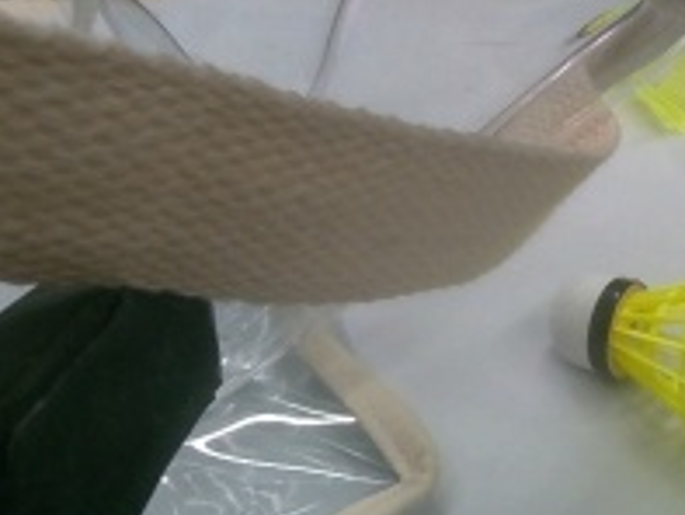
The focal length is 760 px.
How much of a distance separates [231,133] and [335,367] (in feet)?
0.45

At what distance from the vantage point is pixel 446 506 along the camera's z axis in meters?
0.18

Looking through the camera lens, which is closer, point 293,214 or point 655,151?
point 293,214

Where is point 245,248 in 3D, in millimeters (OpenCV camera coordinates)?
(-9, -1, 73)

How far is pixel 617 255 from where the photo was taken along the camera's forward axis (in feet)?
0.82

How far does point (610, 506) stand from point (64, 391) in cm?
14.5

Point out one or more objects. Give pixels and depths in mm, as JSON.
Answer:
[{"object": "woven strap", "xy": [109, 179], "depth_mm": 63}]

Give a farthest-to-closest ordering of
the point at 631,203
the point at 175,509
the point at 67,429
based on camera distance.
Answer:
1. the point at 631,203
2. the point at 175,509
3. the point at 67,429

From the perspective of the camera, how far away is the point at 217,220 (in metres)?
0.07

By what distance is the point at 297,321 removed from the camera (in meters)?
0.21

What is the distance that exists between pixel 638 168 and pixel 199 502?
0.21m

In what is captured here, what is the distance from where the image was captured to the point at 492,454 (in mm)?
188

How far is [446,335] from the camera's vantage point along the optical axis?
0.22m

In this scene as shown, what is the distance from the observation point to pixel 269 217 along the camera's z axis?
71 mm

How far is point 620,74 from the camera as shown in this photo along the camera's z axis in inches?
4.79

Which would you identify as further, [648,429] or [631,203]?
[631,203]

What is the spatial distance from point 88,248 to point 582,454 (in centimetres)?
15.3

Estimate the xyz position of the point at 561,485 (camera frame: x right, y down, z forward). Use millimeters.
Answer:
(53, 55, 180)
